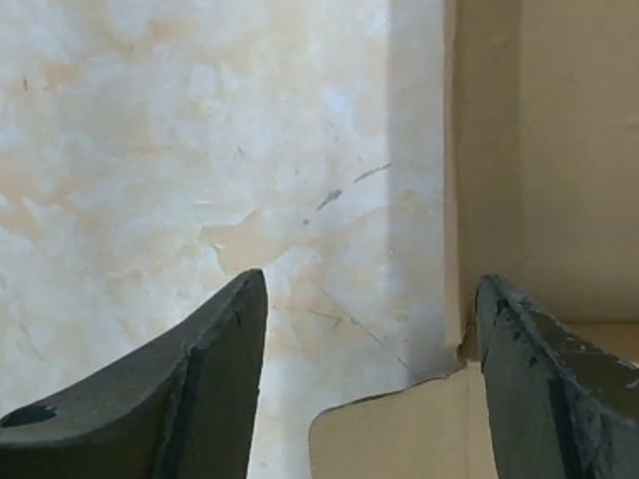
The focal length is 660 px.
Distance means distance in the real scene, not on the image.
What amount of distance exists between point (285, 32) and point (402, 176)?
86 millimetres

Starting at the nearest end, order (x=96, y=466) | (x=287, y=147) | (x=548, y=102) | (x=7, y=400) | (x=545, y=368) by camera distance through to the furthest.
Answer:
(x=96, y=466)
(x=545, y=368)
(x=548, y=102)
(x=287, y=147)
(x=7, y=400)

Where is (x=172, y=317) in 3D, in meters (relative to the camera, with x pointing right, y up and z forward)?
(-0.068, -0.036, 0.316)

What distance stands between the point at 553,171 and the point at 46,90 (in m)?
0.24

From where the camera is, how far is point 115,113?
1.052 ft

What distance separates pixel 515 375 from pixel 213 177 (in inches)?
8.83

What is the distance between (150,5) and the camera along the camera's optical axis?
31.7cm

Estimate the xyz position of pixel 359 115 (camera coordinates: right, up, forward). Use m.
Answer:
(0.019, 0.057, 0.298)

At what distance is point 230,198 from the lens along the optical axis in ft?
1.02

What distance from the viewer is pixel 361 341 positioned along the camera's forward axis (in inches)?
11.79

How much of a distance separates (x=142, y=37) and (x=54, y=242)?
0.11 meters

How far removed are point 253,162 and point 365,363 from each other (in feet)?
0.34

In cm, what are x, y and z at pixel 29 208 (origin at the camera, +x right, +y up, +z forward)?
(-13.9, 1.5, 32.9)

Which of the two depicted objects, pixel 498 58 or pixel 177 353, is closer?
pixel 177 353

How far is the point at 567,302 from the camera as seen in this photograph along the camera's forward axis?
0.923 feet

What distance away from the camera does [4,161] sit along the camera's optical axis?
33.1 centimetres

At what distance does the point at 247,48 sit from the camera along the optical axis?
308 mm

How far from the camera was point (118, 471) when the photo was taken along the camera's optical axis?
0.07 metres

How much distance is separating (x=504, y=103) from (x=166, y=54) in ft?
0.53

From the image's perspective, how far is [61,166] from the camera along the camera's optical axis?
1.069ft

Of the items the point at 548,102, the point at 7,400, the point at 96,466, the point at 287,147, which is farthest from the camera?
the point at 7,400

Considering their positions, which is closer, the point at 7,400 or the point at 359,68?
the point at 359,68

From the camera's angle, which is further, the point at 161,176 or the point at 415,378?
the point at 161,176
